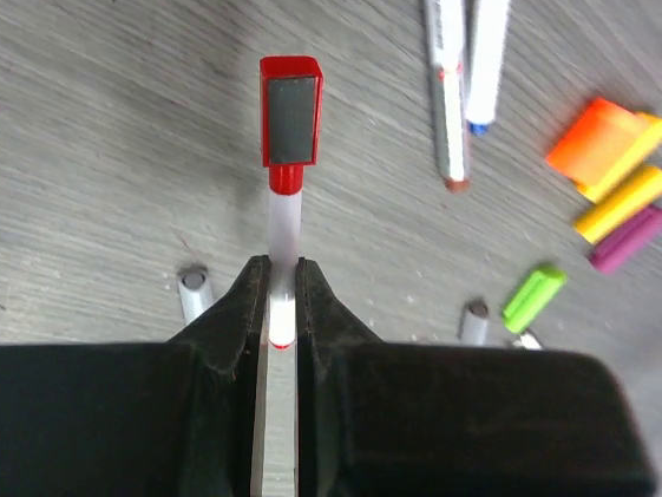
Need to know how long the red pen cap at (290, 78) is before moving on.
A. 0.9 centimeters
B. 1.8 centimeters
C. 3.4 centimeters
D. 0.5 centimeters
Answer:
C
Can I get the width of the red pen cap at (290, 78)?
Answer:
1.3 centimeters
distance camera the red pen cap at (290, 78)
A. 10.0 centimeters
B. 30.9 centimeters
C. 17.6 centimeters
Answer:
A
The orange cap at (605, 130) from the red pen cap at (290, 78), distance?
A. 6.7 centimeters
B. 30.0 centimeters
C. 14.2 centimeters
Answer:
C
